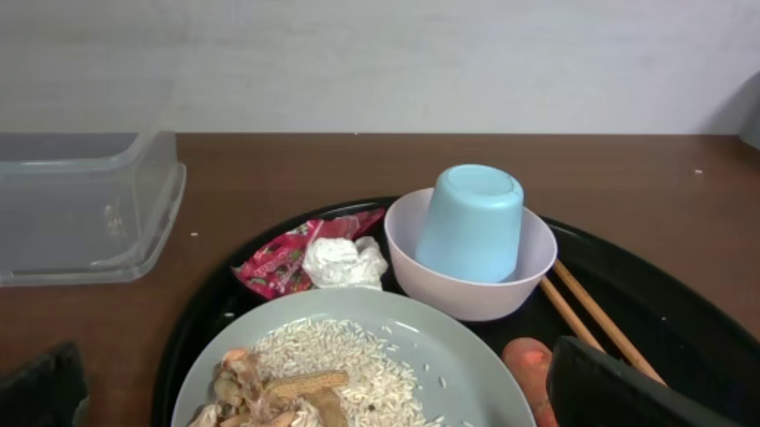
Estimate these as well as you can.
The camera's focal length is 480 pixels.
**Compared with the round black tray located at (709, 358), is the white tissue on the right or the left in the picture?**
Left

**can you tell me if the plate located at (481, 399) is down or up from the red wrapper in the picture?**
Down

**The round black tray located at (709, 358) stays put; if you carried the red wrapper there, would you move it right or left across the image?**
Right

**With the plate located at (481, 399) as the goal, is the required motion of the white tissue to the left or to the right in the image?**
Right

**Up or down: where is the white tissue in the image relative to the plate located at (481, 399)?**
Up

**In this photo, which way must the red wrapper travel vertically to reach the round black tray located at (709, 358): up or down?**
Down

